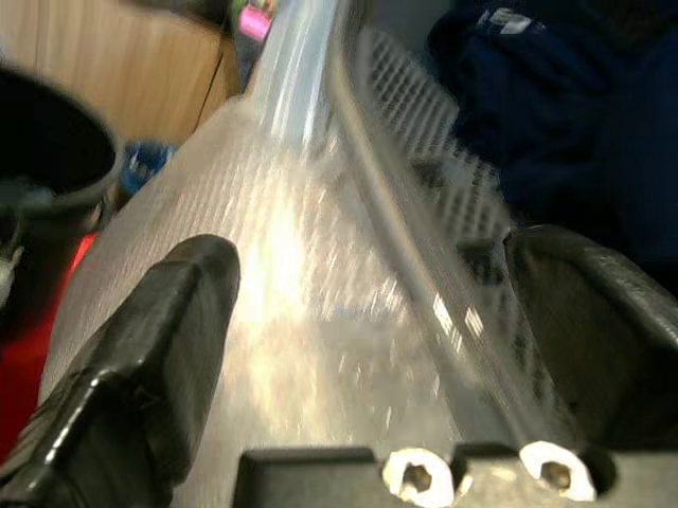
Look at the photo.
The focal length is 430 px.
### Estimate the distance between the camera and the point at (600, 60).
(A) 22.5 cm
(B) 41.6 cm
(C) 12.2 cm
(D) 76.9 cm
(A) 22.5 cm

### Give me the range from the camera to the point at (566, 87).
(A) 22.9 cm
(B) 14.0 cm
(A) 22.9 cm

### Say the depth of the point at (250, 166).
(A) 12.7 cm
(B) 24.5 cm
(B) 24.5 cm

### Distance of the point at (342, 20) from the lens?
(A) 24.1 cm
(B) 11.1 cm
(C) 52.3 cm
(A) 24.1 cm

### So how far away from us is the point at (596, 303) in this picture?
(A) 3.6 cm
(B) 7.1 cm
(B) 7.1 cm

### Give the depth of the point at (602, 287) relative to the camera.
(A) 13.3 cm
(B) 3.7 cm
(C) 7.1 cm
(C) 7.1 cm

